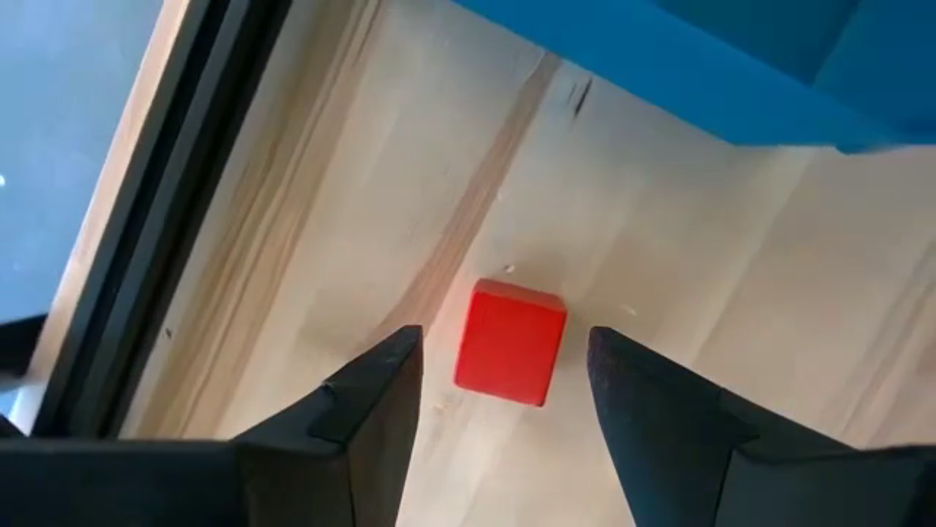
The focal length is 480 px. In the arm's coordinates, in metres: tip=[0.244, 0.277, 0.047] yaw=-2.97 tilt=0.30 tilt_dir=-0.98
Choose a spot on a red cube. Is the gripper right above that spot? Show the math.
Red cube: at (515, 322)
Going straight down, the gripper lands at: (518, 325)
Gap right in the picture ≈ -0.001 m
Gap up in the picture ≈ 0.001 m
Picture right, in the arm's axes = (cos(yaw), sin(yaw)) = (cos(-2.97), sin(-2.97)) = (-0.985, -0.171)
Picture up, in the arm's axes = (-sin(yaw), cos(yaw)) = (0.171, -0.985)
Move = gap right × picture right + gap up × picture up = -0.001 × (-0.985, -0.171) + 0.001 × (0.171, -0.985) = (0.001, -0.001) m
Goal = tip + move = (0.244, 0.277) + (0.001, -0.001) = (0.245, 0.276) m
Distance to move = √(0.001² + (-0.001)²) = 0.001 m
Lined up (within 0.02 m)? 0.001 < 0.02, so yes
